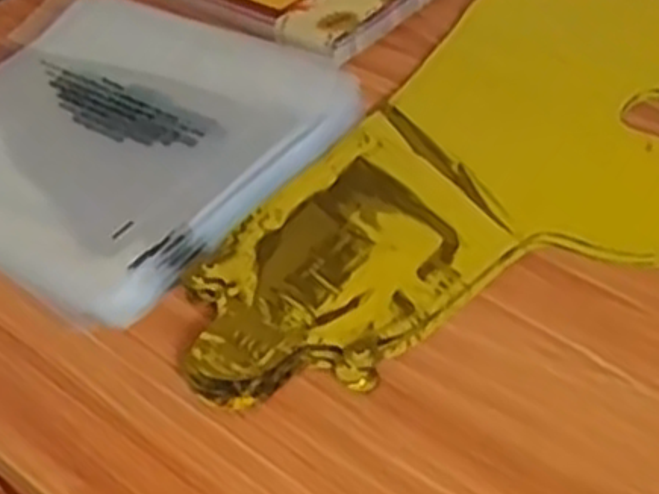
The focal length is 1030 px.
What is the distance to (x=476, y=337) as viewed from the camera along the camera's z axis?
46.2cm

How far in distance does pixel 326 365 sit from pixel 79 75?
10.69 inches

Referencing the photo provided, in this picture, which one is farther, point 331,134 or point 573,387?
point 331,134

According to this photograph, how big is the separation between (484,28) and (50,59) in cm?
26.6

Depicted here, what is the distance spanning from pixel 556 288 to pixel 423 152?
11.8 cm

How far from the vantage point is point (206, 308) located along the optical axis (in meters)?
0.482

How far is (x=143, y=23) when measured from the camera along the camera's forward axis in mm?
651

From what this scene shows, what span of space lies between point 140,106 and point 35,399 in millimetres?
204

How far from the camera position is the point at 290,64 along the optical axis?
0.612 m

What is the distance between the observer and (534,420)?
0.433 m

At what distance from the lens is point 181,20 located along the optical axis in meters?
0.652

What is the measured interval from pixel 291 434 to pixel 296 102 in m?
0.223

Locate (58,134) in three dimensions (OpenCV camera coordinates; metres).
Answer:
(-0.154, -0.064, 0.586)

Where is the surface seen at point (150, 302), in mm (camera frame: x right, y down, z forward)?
(-84, 26, 488)

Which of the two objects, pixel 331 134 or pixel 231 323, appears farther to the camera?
pixel 331 134

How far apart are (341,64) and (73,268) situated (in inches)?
8.37

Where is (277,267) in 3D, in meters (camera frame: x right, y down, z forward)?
(-0.025, 0.010, 0.492)

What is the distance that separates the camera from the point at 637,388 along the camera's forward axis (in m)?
0.440

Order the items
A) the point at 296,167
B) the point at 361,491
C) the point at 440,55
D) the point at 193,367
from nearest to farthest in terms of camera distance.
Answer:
the point at 361,491, the point at 193,367, the point at 296,167, the point at 440,55

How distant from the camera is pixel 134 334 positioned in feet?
1.555

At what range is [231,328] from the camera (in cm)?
46.5

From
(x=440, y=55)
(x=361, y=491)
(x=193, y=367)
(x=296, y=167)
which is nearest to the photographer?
(x=361, y=491)

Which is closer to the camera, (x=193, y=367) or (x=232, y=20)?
(x=193, y=367)
